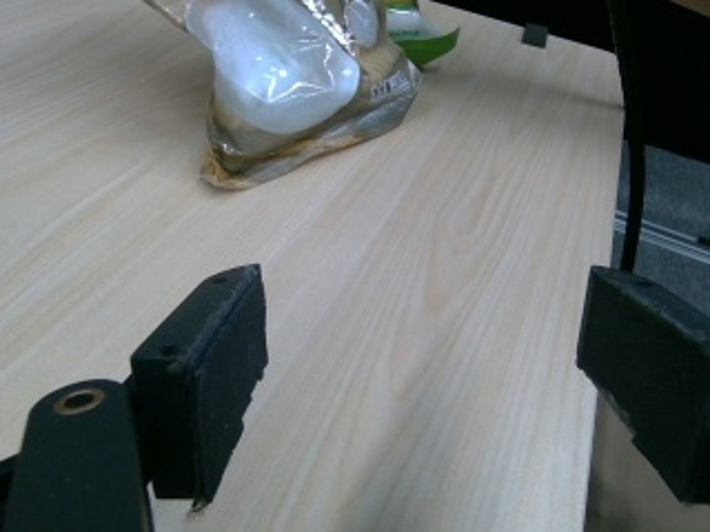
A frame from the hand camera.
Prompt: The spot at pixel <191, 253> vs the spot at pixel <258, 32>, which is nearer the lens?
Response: the spot at pixel <191, 253>

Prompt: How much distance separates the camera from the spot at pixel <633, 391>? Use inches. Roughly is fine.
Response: roughly 3 inches

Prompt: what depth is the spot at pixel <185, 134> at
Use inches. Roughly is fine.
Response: roughly 10 inches

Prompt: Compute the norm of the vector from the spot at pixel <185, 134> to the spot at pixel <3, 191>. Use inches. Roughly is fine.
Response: roughly 3 inches

